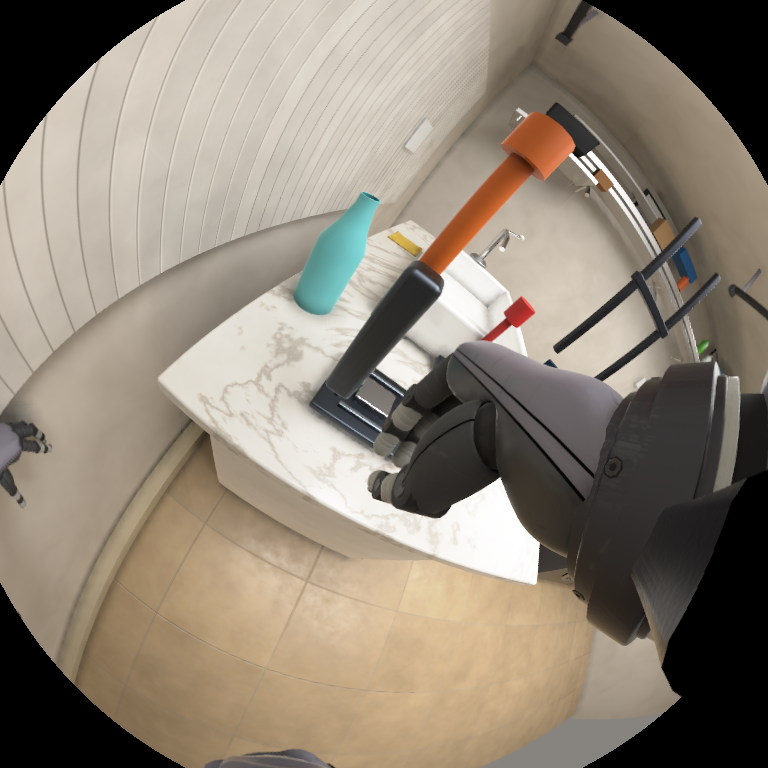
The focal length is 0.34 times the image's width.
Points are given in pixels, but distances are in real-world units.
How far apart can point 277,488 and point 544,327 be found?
105.64 inches

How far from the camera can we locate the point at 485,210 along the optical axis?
187mm

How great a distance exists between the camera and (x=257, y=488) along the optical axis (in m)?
0.668

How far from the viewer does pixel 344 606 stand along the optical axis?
2.863ft

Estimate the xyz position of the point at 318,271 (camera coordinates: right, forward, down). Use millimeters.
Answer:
(-112, 409, -193)

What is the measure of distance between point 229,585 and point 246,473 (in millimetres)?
633

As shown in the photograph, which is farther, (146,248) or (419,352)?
(419,352)

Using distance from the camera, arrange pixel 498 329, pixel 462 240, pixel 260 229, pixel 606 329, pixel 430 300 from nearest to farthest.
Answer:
pixel 430 300, pixel 462 240, pixel 498 329, pixel 260 229, pixel 606 329

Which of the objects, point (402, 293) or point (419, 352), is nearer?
point (402, 293)

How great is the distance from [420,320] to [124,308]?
626 millimetres

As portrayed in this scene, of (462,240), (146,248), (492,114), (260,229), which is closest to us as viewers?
(462,240)

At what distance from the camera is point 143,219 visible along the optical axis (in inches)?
8.45

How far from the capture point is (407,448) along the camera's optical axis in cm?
17.2

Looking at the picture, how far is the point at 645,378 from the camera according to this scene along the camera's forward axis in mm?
2054

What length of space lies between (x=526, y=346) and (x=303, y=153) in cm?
267.6

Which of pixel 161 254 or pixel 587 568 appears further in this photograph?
pixel 161 254

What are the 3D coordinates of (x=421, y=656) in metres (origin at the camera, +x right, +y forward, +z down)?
(0.199, 0.828, 1.450)

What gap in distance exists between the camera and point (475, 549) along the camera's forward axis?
38.0cm

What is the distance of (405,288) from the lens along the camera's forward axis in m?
0.190

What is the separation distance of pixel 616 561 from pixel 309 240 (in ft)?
3.815

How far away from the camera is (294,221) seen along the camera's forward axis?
72.0cm

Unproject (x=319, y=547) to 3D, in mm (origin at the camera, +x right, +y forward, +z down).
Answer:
(-292, 995, 740)

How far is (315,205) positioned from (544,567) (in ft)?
8.141
